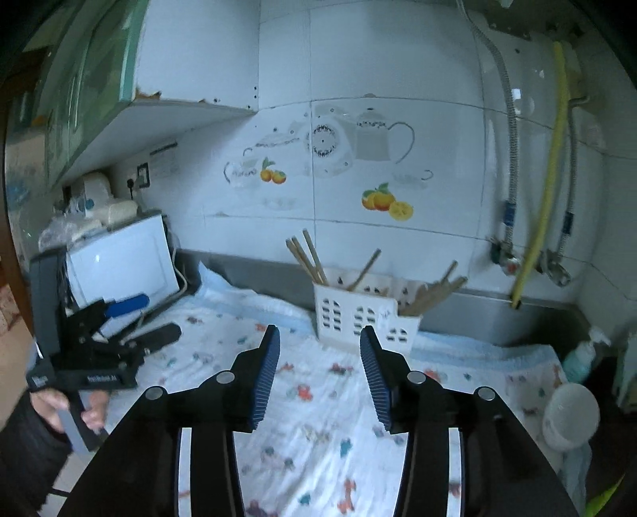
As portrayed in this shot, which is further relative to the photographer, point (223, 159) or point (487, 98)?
point (223, 159)

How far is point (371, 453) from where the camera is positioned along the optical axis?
0.867ft

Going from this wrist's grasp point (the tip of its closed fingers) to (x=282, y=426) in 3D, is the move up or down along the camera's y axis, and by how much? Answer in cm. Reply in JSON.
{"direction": "down", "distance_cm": 19.8}

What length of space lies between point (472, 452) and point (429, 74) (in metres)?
0.500

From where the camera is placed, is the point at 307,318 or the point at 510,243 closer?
the point at 510,243

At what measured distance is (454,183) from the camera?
0.371 metres

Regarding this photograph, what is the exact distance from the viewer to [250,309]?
58.3cm

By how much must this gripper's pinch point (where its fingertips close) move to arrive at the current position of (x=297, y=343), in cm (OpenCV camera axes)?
(-4.3, 11.2, 35.5)

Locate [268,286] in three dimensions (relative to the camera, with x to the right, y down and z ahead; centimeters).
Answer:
(-12.2, 4.0, 59.6)

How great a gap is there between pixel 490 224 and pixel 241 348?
54.7cm

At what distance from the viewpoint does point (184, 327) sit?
0.523m

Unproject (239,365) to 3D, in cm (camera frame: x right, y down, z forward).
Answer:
(-3.1, 3.8, 8.9)

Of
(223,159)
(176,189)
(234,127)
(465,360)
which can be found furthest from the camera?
(176,189)

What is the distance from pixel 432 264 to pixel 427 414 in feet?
1.434

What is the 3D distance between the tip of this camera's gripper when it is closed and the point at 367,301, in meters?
0.270

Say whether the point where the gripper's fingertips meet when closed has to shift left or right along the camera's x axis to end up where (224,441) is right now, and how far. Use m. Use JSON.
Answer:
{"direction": "left", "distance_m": 0.027}

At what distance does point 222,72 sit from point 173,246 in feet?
1.868

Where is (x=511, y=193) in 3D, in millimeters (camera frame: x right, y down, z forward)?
(329, -131, 303)

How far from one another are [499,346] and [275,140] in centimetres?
66.4

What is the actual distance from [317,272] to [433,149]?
302 mm

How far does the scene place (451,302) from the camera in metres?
0.439

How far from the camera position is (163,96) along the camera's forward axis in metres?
0.229

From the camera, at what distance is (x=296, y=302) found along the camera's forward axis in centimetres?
58.1

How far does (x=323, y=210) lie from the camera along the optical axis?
1.599 ft

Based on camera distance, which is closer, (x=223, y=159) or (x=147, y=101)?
(x=147, y=101)

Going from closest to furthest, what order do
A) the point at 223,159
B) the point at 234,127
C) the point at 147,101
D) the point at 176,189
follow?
the point at 147,101, the point at 234,127, the point at 223,159, the point at 176,189

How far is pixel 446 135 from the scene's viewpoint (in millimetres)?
339
